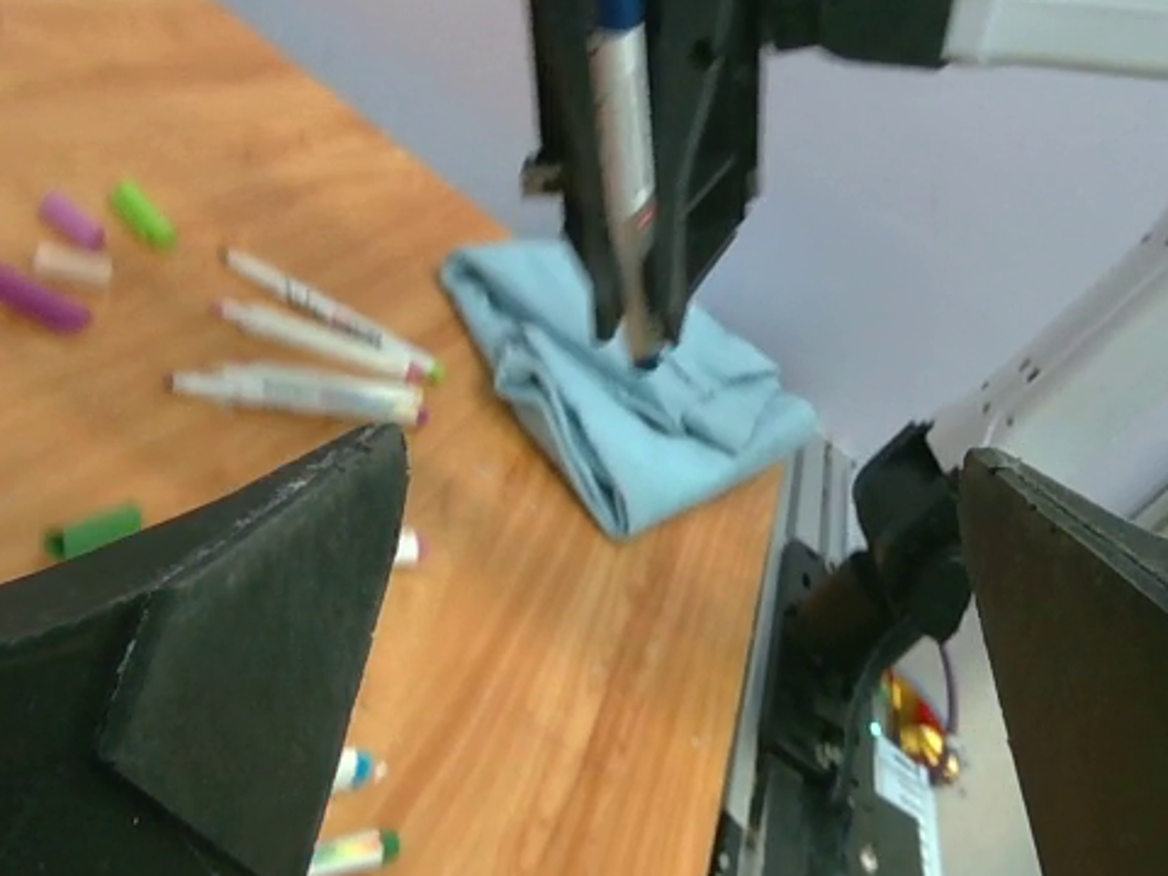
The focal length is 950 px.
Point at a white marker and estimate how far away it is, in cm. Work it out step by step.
Location: (264, 322)
Opposite edges: (217, 306), (425, 375)
Apparent size = √((425 - 217)² + (375 - 306)²) = 219 px
Physical size ≈ 11.3 cm
Depth = focal length · physical size / apparent size = 950 · 11.3 / 219 = 49.0 cm
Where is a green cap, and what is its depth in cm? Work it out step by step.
Location: (149, 225)
Opposite edges: (115, 188), (172, 245)
Apparent size = √((172 - 115)² + (245 - 188)²) = 81 px
Physical size ≈ 4.2 cm
Depth = focal length · physical size / apparent size = 950 · 4.2 / 81 = 49.3 cm
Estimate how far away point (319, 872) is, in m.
0.287
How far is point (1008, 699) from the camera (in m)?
0.121
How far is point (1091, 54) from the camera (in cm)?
37.3
